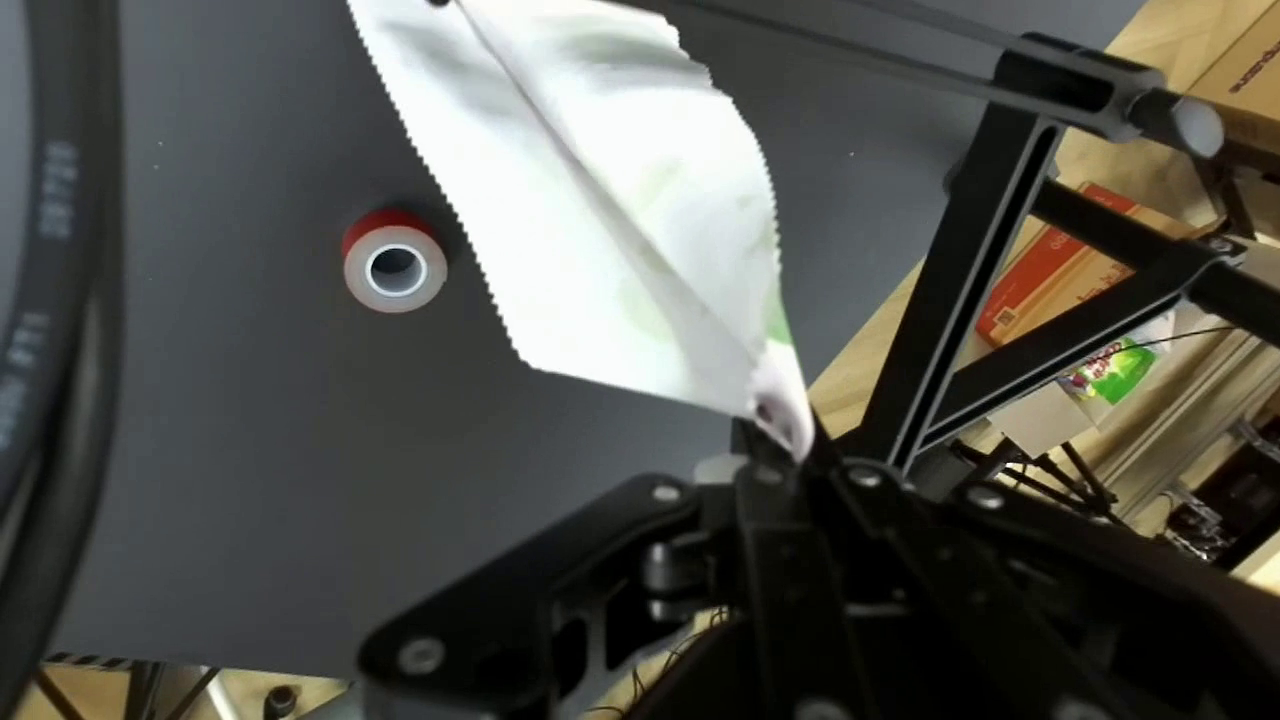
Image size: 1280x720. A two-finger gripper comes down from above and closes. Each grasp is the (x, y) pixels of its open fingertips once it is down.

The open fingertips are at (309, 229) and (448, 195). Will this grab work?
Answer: No

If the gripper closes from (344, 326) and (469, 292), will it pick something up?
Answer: No

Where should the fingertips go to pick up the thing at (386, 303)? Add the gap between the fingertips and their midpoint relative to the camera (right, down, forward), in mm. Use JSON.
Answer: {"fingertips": [[324, 270], [458, 241]], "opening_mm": 73, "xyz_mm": [-140, -60, 408]}

